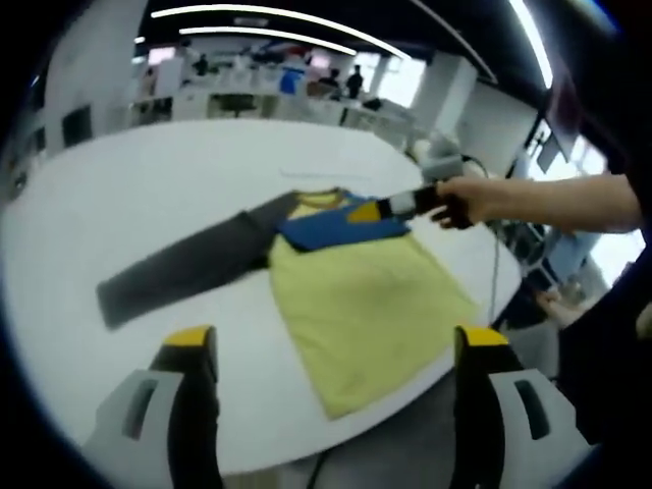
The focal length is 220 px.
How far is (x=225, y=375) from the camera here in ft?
0.634

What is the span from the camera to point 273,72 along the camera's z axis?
5.903ft

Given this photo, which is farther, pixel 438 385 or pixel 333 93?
pixel 333 93

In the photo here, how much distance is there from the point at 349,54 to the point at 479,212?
6630 millimetres

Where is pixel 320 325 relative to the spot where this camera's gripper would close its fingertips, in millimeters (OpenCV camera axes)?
(-16, 69, 157)

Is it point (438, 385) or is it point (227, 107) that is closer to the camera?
point (438, 385)

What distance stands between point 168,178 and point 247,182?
0.714 feet

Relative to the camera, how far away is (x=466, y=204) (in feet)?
0.873

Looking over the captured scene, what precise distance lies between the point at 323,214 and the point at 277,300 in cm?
23.1

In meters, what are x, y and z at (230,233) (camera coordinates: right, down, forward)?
(-0.183, -0.009, 0.354)

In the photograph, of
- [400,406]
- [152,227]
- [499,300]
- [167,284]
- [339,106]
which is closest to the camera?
[400,406]

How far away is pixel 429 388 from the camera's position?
0.242m

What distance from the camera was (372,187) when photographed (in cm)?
64.6

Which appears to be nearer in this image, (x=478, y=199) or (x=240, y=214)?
(x=478, y=199)

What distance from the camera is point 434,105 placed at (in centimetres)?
341.3

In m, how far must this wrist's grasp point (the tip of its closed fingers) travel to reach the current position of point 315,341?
0.163

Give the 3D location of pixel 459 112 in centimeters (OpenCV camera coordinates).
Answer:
(265.5, -266.2, 342.9)

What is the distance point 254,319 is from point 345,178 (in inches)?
19.61

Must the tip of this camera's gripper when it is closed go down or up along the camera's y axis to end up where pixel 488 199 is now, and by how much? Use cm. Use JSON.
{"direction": "up", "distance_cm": 10.5}

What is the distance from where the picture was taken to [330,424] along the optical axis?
0.184 m

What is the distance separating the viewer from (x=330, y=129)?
1.056 m

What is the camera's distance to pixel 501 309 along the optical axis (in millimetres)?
404

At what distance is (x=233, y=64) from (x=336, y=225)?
5.722 m

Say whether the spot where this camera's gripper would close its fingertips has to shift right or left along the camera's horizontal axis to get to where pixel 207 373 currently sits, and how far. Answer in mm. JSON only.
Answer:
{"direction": "left", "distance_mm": 50}

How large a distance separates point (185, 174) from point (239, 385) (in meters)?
0.500

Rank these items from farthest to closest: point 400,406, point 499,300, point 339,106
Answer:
point 339,106
point 499,300
point 400,406

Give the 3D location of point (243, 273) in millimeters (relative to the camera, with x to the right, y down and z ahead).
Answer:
(-137, 53, 307)
